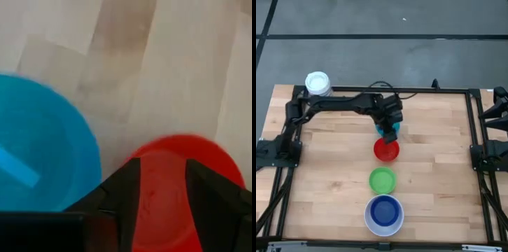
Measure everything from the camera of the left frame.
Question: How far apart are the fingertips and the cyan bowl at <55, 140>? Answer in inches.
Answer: Approximately 4.2 in.

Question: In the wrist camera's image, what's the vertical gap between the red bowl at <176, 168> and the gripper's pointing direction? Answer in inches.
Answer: 2.1 in down.

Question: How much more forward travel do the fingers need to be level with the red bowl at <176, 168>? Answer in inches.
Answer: Approximately 3.6 in.

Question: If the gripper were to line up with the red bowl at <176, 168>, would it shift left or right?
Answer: Right.

